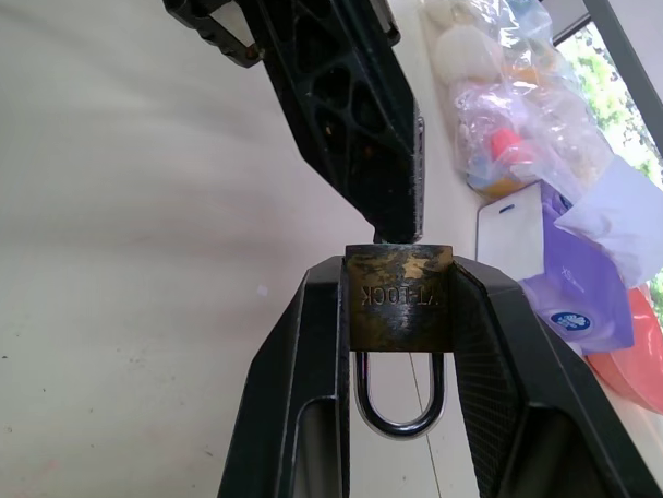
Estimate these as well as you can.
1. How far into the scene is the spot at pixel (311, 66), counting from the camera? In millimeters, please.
about 93 millimeters
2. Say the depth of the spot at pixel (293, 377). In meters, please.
about 0.062 meters
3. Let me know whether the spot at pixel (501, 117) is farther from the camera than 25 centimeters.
yep
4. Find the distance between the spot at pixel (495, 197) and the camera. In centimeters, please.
about 40.8 centimeters
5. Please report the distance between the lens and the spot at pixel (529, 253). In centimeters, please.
about 33.1 centimeters
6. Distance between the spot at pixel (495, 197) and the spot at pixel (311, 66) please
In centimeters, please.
about 35.2 centimeters
